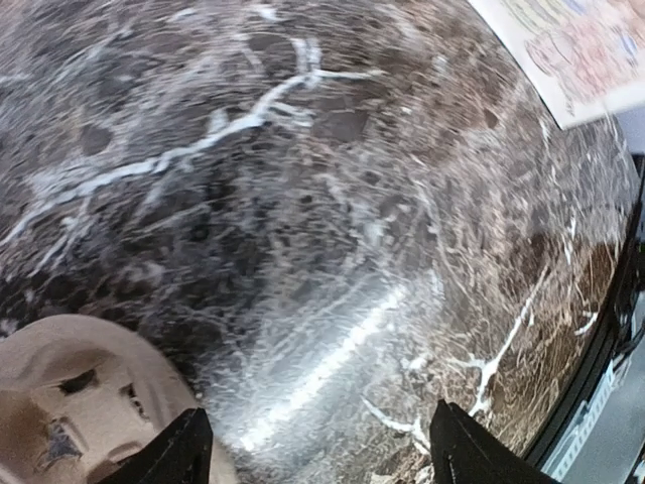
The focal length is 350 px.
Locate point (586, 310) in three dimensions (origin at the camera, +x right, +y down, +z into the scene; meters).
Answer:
(0.265, 0.065, 0.260)

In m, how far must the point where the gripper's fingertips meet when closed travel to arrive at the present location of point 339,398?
0.081

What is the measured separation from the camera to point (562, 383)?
0.245 metres

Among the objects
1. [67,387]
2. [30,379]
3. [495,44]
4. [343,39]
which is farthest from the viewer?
[495,44]

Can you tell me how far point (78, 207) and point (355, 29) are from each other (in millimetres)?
181

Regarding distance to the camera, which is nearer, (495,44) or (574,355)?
(495,44)

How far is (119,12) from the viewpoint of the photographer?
135 millimetres

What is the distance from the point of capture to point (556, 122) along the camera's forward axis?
0.840 feet

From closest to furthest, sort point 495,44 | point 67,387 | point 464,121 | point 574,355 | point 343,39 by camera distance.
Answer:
point 67,387
point 343,39
point 464,121
point 495,44
point 574,355

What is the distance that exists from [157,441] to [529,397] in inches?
10.88

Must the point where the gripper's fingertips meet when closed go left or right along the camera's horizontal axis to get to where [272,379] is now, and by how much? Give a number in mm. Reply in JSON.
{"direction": "left", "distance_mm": 22}

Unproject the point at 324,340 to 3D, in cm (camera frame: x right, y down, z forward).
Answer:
(0.5, 4.8, 16.7)

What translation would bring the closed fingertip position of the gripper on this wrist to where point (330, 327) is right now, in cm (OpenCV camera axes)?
(0.6, -1.2, 7.6)

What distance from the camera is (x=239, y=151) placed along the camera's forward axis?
0.156 meters

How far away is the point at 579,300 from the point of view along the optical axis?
256 millimetres

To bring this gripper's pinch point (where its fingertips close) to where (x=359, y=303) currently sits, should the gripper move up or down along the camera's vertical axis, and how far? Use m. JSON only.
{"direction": "up", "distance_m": 0.024}

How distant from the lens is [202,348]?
0.146m

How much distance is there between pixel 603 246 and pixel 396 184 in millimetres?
281

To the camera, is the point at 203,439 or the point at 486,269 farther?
the point at 486,269

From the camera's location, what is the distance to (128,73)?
5.42 inches

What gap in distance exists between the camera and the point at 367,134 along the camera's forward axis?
0.591 feet

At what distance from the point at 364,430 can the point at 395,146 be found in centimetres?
16.0

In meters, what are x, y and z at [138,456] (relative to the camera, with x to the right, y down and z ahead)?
(-0.041, 0.049, 0.063)

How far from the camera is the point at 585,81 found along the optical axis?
0.675ft

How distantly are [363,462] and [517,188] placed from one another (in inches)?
8.42

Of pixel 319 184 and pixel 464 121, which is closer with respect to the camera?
pixel 319 184

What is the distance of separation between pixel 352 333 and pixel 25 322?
16.1 centimetres
